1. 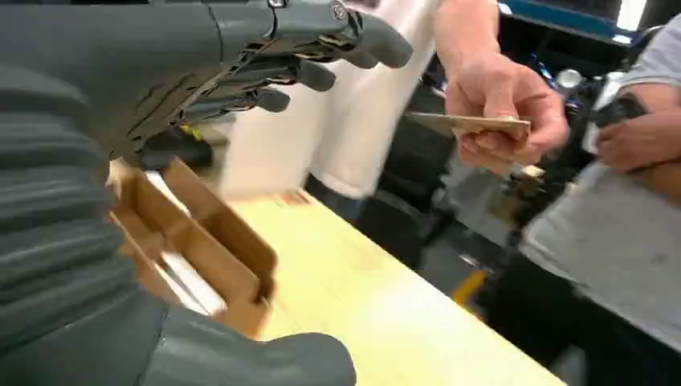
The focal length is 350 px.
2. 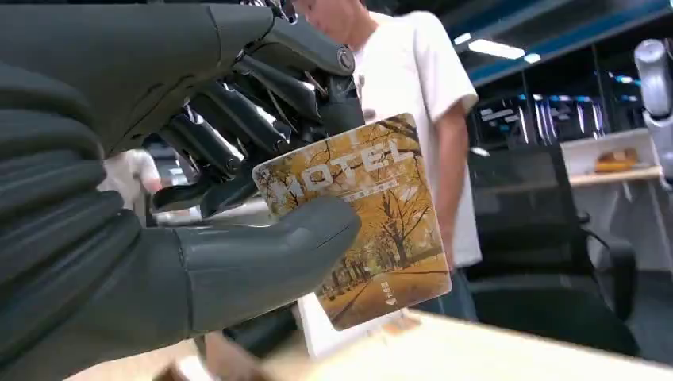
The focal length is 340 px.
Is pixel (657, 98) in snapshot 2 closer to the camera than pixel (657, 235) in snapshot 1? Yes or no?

No

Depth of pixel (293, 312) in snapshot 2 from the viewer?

60.2cm

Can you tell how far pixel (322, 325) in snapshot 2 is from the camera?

52.0cm

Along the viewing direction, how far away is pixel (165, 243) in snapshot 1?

33.4cm

